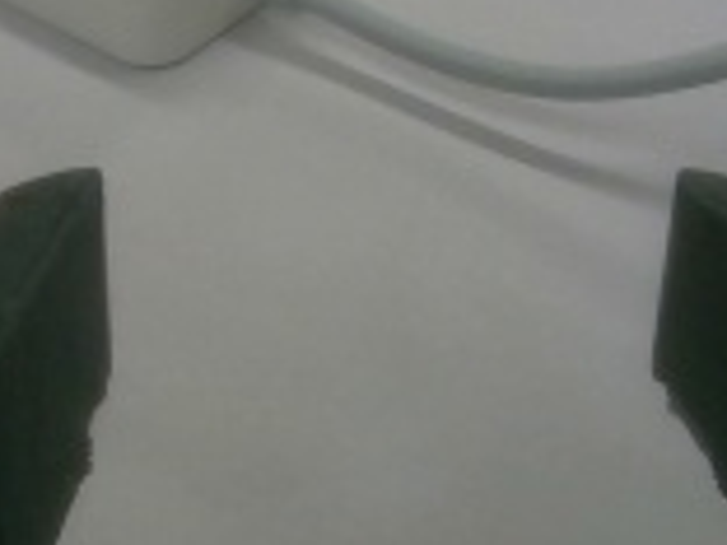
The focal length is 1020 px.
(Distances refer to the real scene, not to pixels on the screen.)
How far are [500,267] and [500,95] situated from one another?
57mm

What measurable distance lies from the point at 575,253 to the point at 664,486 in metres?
0.053

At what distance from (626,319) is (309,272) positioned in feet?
0.207

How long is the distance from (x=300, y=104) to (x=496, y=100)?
0.048 m

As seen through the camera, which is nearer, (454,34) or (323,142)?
(323,142)

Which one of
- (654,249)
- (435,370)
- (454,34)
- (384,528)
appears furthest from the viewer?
(454,34)

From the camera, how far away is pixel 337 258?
8.18 inches

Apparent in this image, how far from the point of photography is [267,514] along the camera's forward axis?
170 mm

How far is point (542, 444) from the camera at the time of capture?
0.184 m

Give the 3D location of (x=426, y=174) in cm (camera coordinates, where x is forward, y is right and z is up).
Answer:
(22.7, 1.4, 2.2)

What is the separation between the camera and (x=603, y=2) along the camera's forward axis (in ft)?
0.914

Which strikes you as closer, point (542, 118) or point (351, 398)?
point (351, 398)

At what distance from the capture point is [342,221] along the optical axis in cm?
21.5

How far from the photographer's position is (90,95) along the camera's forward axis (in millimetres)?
235

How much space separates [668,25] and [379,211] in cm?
11.1

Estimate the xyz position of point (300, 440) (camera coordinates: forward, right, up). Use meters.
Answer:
(0.180, -0.011, -0.029)

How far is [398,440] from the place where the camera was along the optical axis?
0.597 ft

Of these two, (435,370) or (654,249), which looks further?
(654,249)

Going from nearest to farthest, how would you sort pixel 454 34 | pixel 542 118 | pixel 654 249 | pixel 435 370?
pixel 435 370 → pixel 654 249 → pixel 542 118 → pixel 454 34

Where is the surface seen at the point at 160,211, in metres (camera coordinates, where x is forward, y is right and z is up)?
(0.212, -0.043, 0.013)

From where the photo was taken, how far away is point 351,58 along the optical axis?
252 mm

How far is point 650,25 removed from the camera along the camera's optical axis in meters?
0.273

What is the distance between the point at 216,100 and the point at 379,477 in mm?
104
